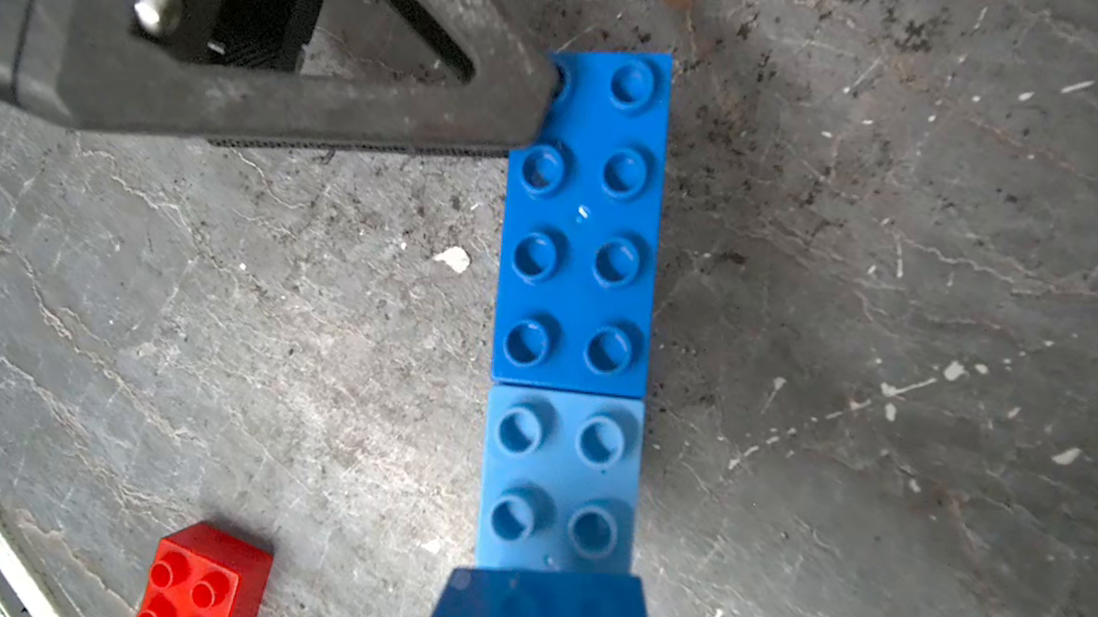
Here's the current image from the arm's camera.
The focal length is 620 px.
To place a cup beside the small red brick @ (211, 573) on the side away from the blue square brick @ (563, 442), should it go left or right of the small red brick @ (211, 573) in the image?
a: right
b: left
b
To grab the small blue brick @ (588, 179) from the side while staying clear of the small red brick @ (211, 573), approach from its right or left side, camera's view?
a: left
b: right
b
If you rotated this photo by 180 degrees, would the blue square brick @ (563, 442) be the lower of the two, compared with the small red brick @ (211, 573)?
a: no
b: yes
b
